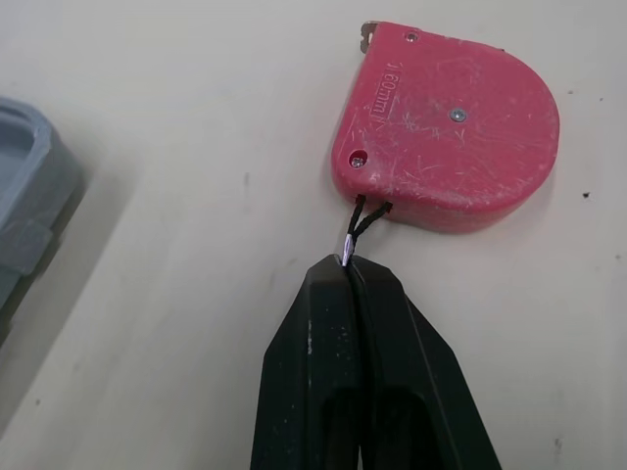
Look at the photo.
In reality, the red D-shaped plastic tape measure is 56 mm wide.
The image puts the red D-shaped plastic tape measure at a depth of 101 mm.
